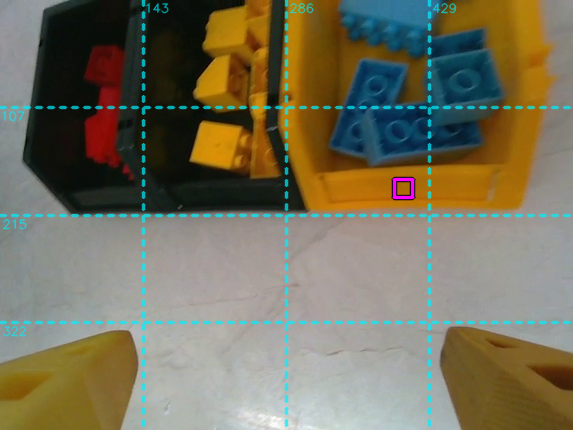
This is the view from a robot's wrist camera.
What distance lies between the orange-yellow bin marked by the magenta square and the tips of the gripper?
The orange-yellow bin marked by the magenta square is 13.7cm away.

